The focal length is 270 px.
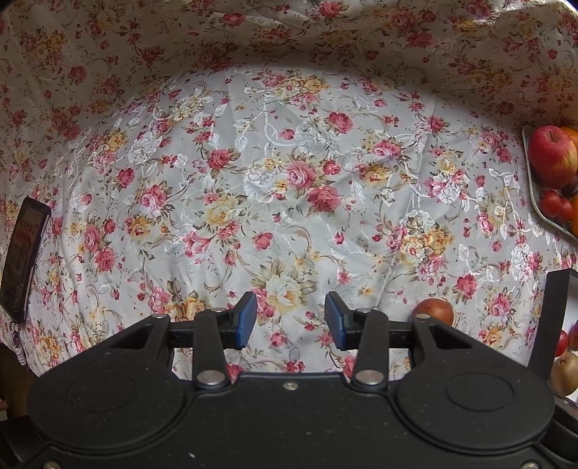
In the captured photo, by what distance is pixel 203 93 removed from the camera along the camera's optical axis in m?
0.26

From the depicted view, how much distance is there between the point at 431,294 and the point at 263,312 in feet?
0.48

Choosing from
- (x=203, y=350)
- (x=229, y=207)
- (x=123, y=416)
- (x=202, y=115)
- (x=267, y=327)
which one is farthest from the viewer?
(x=202, y=115)

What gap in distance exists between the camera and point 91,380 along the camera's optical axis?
0.05 m

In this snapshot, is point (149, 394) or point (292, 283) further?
point (292, 283)

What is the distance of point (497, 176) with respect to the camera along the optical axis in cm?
23.6

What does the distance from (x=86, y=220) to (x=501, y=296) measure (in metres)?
0.44

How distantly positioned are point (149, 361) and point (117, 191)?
243mm

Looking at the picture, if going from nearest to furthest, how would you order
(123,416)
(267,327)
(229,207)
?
(123,416) → (267,327) → (229,207)

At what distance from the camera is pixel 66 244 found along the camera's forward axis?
216 mm

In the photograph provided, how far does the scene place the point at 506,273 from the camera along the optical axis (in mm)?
210

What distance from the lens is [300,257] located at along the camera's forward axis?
21.9 centimetres

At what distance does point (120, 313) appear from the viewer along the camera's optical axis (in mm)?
209

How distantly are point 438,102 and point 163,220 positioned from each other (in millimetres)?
327

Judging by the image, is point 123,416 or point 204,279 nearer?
point 123,416

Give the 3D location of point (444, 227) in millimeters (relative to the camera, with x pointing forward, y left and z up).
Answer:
(223, -143, 7)

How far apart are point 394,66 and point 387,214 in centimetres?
19.1

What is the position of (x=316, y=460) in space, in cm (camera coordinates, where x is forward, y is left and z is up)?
(3.6, -0.5, -4.1)

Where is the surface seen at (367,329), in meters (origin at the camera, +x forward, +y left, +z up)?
(0.087, -0.026, -0.033)

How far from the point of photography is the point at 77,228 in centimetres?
22.6

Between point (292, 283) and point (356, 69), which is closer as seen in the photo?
point (292, 283)

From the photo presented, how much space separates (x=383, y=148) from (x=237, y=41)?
8.37 inches

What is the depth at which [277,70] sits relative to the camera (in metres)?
0.27
